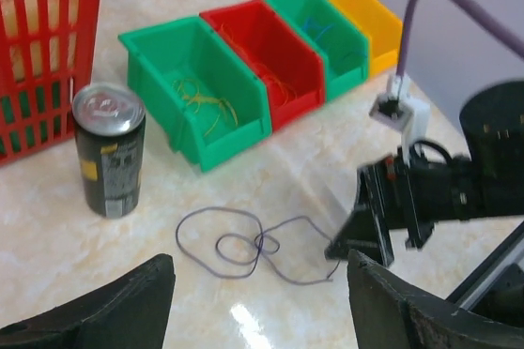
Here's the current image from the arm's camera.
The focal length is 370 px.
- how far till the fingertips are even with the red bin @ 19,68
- 200mm
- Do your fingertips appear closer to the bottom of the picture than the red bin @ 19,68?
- yes
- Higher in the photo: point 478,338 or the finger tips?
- the finger tips
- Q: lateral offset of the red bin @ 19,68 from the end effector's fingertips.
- 198mm to the left
